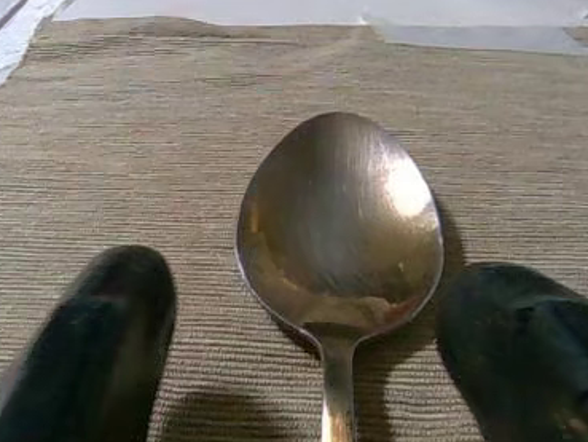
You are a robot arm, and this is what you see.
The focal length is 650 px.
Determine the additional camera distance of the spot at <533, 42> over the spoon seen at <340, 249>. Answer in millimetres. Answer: 91 millimeters
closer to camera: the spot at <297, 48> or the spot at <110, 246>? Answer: the spot at <110, 246>
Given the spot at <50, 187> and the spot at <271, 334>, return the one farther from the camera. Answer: the spot at <50, 187>
